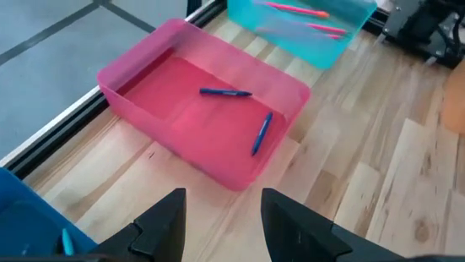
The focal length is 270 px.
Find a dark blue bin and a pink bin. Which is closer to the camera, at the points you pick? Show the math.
Dark blue bin: pixel (3, 217), depth ≈ 32.5 cm
Pink bin: pixel (143, 72), depth ≈ 45.4 cm
Compare the depths: 32.5 < 45.4
Answer: dark blue bin
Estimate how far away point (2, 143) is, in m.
1.372
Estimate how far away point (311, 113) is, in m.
0.465
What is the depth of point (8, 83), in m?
1.574
